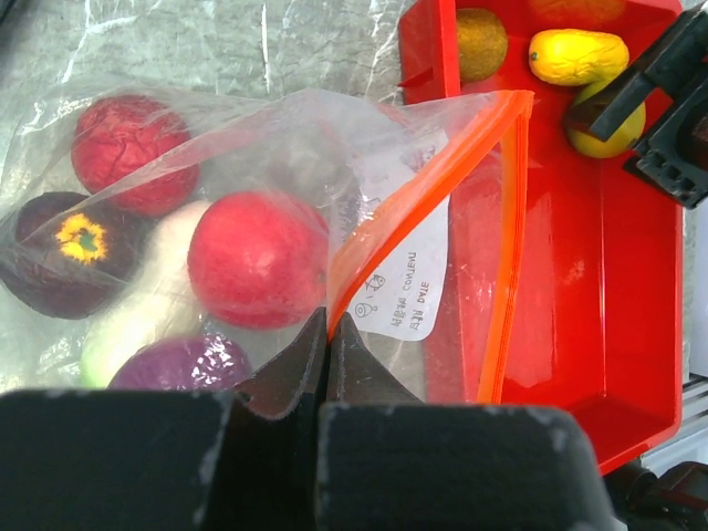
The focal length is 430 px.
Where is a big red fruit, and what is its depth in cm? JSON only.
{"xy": [257, 260], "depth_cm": 22.9}
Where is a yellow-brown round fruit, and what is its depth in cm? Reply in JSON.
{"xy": [482, 41], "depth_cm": 33.7}
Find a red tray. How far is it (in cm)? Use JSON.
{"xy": [595, 345], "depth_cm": 49.9}
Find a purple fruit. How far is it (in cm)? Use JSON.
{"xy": [210, 362], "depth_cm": 21.4}
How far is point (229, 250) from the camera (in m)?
0.23
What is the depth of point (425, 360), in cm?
37.5
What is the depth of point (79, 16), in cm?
25.9
